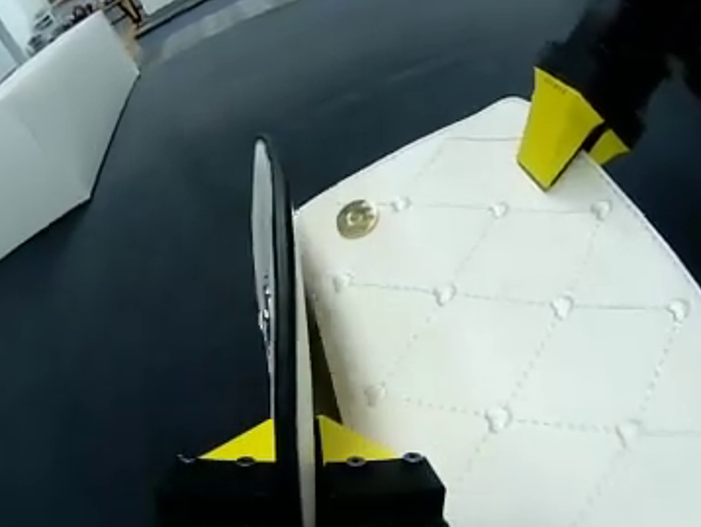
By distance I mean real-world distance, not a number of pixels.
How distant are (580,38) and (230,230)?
9.36 inches

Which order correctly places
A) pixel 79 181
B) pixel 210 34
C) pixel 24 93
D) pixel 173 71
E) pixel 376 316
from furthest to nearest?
pixel 210 34 > pixel 173 71 > pixel 79 181 > pixel 24 93 > pixel 376 316

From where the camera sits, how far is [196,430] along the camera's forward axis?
0.189 metres

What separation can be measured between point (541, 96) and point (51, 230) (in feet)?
1.519

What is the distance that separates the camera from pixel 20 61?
3.585 m

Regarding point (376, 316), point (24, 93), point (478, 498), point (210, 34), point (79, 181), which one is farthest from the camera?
point (210, 34)

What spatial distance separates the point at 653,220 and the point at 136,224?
0.377 m

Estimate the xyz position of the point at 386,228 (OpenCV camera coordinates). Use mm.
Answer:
(15, -15, 174)

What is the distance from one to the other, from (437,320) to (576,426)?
0.062m

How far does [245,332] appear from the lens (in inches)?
8.65

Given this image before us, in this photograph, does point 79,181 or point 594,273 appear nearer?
point 594,273

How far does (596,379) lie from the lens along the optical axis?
0.105 meters

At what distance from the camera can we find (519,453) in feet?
0.355

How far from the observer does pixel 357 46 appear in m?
0.408

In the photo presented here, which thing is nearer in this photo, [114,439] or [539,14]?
[114,439]

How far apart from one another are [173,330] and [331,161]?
15.8 cm

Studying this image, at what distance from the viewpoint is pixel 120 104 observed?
51.1 cm

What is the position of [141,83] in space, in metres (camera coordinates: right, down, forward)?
(-0.335, -0.304, 0.576)

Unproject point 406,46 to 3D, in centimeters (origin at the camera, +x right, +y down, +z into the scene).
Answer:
(6.2, -22.0, 37.9)

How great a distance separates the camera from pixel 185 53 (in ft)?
1.954

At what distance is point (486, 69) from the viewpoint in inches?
12.52

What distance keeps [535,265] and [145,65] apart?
77.0 cm

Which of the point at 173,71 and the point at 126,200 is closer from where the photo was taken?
the point at 126,200
